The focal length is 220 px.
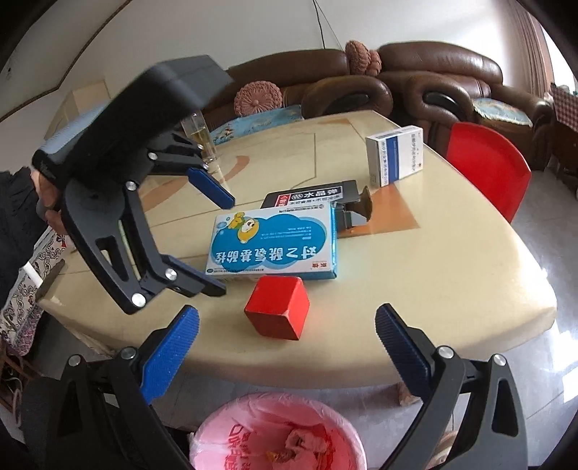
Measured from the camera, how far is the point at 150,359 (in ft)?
0.209

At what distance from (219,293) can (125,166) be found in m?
0.112

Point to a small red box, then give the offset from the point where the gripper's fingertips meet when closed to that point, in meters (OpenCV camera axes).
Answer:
(278, 310), offset (-0.006, 0.001, -0.008)

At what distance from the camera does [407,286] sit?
14.4cm

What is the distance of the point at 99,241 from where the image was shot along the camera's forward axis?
87 mm

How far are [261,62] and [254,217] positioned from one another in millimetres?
1867

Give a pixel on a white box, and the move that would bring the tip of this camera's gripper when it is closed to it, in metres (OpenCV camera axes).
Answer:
(393, 155), offset (0.126, -0.142, 0.097)

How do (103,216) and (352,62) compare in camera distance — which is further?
(352,62)

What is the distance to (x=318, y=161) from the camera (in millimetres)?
360

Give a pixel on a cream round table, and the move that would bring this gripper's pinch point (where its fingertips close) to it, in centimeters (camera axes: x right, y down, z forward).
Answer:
(433,260), offset (11.8, -2.3, 2.2)

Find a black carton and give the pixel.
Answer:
(314, 193)

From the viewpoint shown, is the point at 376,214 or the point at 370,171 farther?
the point at 370,171

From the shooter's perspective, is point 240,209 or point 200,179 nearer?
point 200,179

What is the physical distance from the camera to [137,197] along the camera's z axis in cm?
11.2

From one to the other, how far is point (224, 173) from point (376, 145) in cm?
34.1

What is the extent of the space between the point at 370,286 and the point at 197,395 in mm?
684

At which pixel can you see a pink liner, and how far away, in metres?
(278, 434), 0.367 metres

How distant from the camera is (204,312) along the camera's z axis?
0.586 feet

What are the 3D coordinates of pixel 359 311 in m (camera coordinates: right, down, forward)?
(0.050, 0.046, 0.143)

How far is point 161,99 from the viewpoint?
0.202 feet

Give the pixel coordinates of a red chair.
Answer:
(487, 166)

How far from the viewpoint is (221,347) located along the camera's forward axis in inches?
5.86

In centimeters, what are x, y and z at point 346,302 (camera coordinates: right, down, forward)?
(4.3, 4.1, 15.1)
